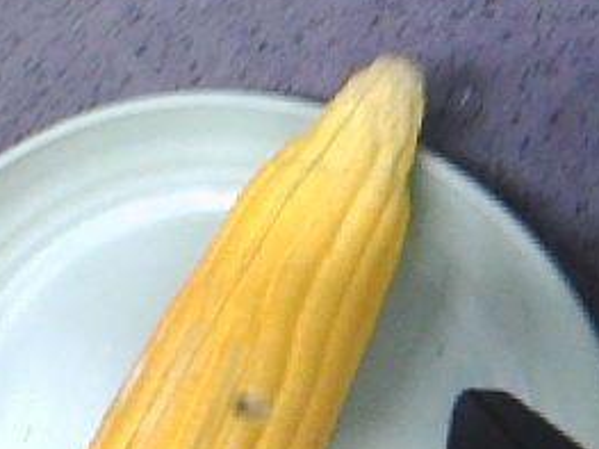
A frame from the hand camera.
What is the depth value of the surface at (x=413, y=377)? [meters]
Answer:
0.297
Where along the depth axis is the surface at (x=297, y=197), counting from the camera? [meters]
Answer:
0.259
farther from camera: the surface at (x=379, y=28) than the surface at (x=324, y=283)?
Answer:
Yes.
